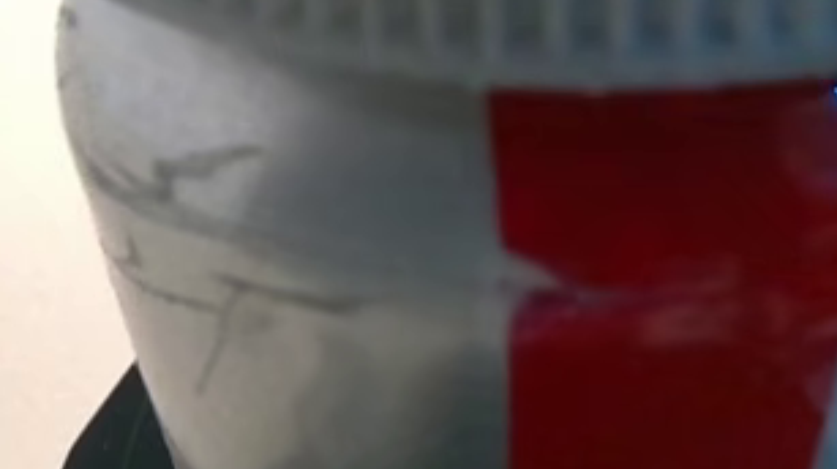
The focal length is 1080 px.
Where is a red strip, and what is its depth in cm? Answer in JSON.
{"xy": [685, 216], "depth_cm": 5.4}
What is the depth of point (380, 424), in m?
0.06
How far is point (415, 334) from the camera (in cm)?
5.7
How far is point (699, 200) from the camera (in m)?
0.05
